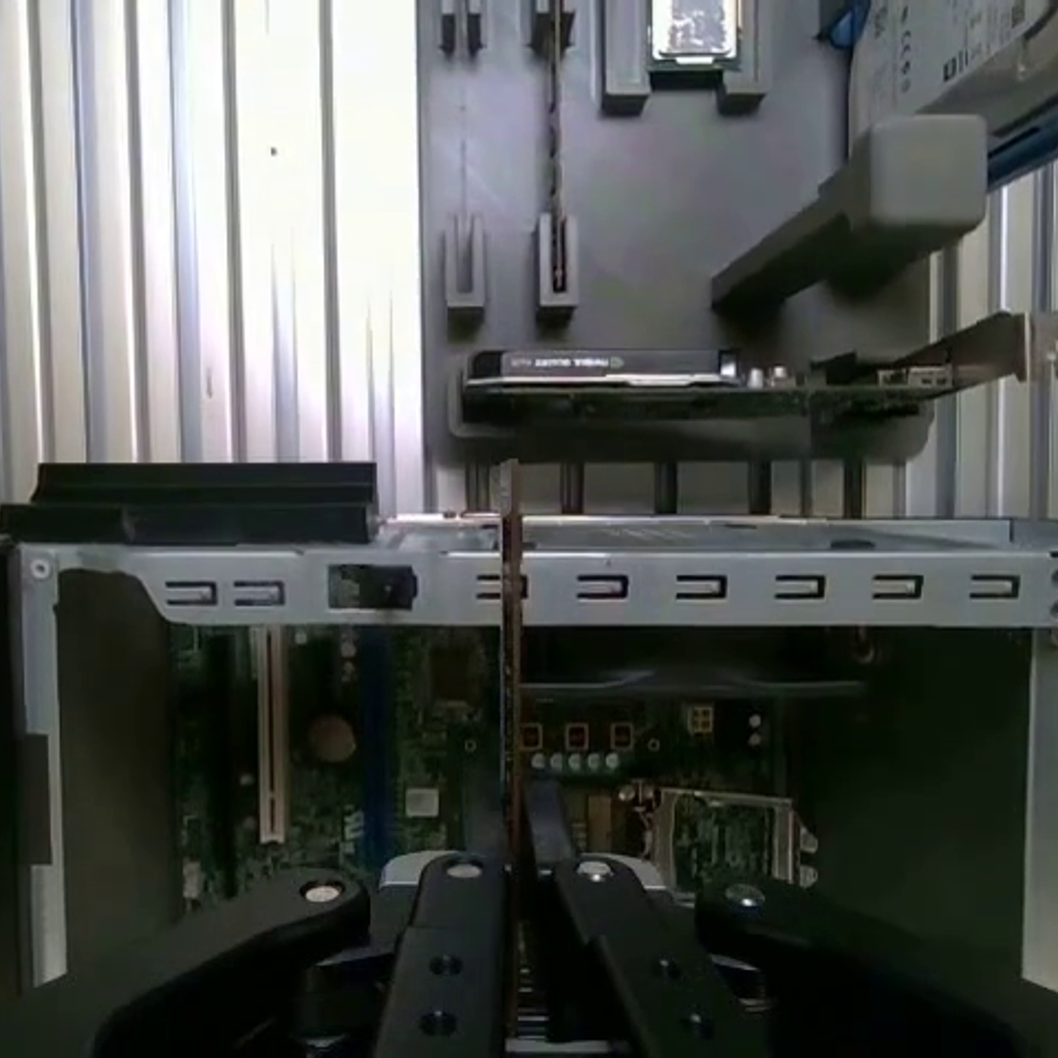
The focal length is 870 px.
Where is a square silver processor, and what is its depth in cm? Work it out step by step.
Location: (695, 31)
Opposite edges: (651, 33), (739, 33)
Size in the image = 739 - 651 = 88 px
Real size: about 3.4 cm
Depth = focal length * real size / size in the image = 870 * 3.4 / 88 = 33.6 cm
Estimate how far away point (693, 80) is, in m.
0.345
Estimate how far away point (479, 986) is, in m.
0.087
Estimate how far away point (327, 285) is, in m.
0.356
